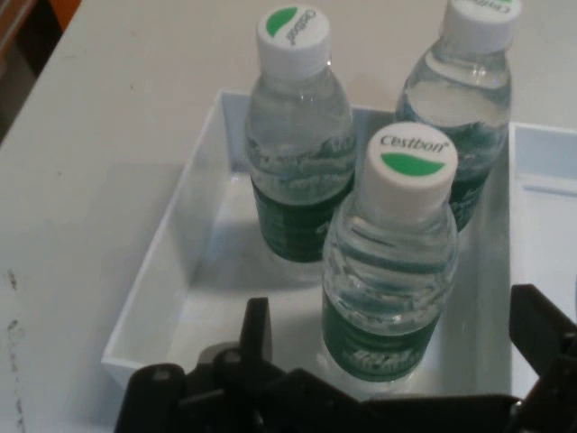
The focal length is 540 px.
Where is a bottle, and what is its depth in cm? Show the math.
Pixel: (388, 271)
Edge pixels: (323, 250), (456, 253)
Size in pixels = √((456 - 323)² + (253 - 250)²) = 133 px
Physical size ≈ 5.5 cm
Depth = focal length × physical size / size in pixels = 540 × 5.5 / 133 = 22.3 cm
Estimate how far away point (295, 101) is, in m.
0.248
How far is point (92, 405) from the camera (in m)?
0.328
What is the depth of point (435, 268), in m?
0.213
